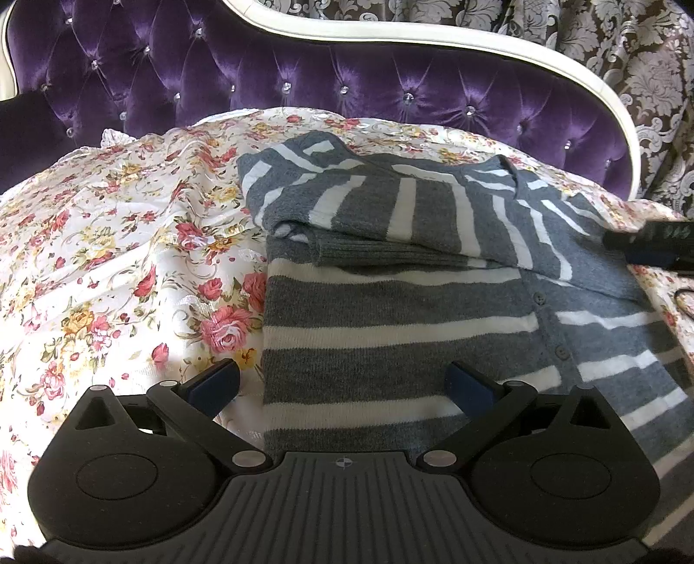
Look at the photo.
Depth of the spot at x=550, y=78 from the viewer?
Roughly 13.7 inches from the viewpoint.
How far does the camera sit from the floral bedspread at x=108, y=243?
7.9 inches from the camera.
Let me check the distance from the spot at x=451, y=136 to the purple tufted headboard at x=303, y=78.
They're about 9.4 inches apart.
